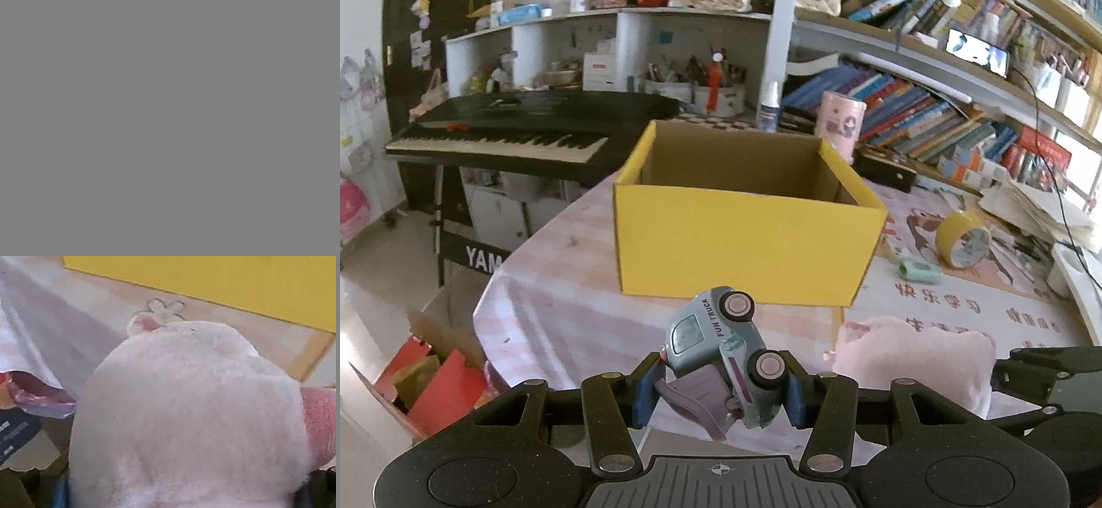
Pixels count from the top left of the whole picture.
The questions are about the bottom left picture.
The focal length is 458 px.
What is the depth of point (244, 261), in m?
0.29
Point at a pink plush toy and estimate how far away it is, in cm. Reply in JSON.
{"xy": [191, 447], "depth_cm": 9.4}
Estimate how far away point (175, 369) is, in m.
0.11
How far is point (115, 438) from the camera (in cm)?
9.9
